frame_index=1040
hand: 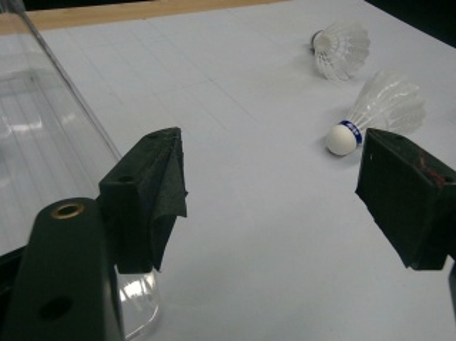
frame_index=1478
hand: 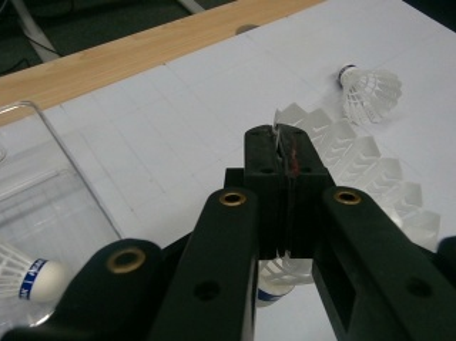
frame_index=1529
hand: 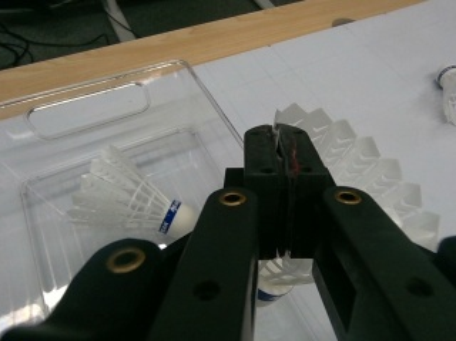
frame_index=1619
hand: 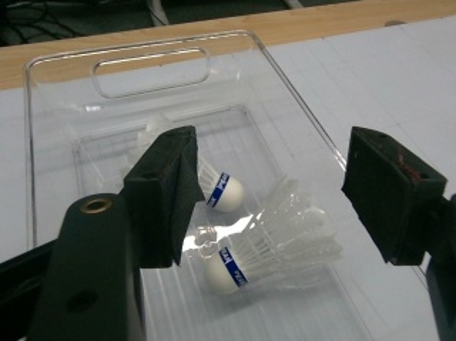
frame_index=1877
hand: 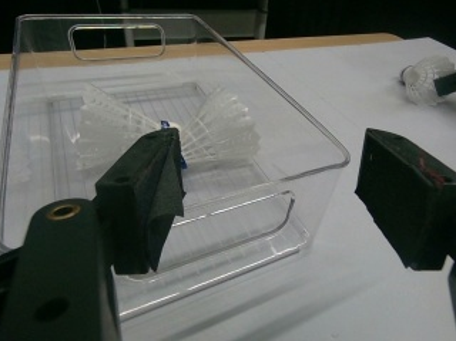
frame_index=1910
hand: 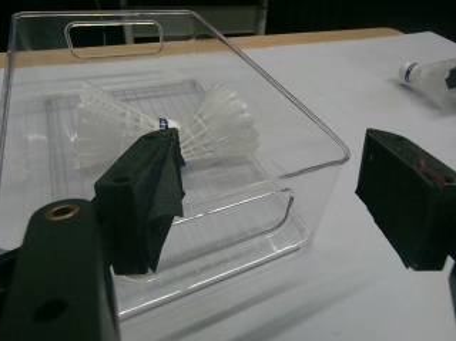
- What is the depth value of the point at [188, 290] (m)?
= 0.174
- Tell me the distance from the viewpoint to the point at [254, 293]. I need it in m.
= 0.179
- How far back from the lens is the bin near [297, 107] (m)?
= 0.194
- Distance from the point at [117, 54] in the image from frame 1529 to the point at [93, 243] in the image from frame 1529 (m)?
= 0.250
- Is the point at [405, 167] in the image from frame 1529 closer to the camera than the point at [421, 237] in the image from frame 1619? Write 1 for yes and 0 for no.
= 0
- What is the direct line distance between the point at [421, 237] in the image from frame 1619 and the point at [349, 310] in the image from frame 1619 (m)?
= 0.142
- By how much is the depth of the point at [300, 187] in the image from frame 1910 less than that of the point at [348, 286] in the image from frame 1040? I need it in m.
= 0.023
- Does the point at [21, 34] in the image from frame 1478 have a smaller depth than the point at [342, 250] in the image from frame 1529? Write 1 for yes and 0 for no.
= 0
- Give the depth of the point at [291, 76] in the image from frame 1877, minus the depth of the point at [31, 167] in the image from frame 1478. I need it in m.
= 0.130
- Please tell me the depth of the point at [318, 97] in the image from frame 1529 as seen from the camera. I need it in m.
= 0.336
